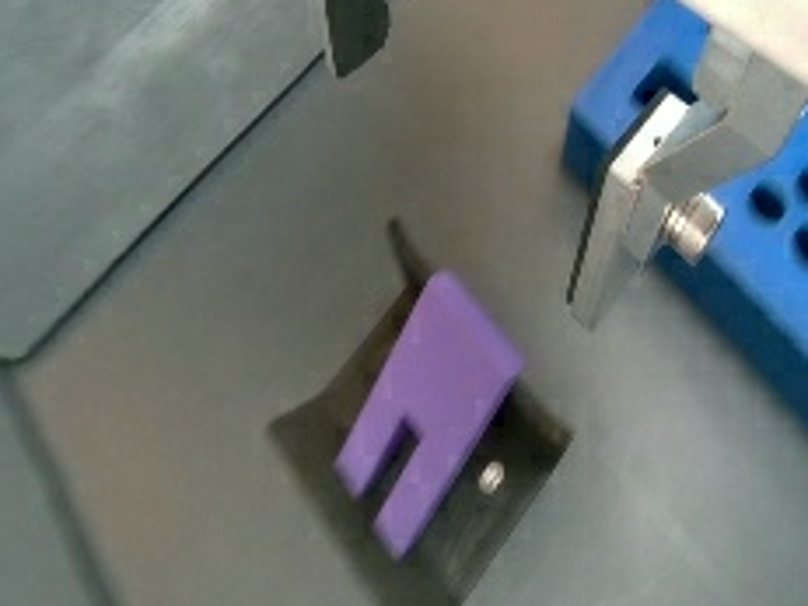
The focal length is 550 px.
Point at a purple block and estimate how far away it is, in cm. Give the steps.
Location: (449, 369)
Edge pixels: (377, 388), (473, 445)
Apparent span = sqrt((473 - 377)^2 + (445 - 388)^2) = 112 px
True span ≈ 5.5 cm
Depth = focal length * true span / apparent span = 550 * 5.5 / 112 = 27.0 cm
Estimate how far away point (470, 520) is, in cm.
29.8
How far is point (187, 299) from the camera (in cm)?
36.1
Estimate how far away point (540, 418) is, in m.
0.254
